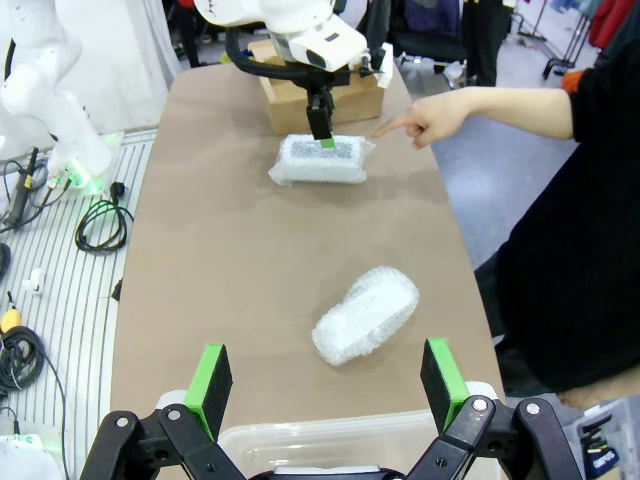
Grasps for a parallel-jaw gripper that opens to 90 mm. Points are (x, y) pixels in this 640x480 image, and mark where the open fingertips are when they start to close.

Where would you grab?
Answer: [[340, 299], [391, 340]]

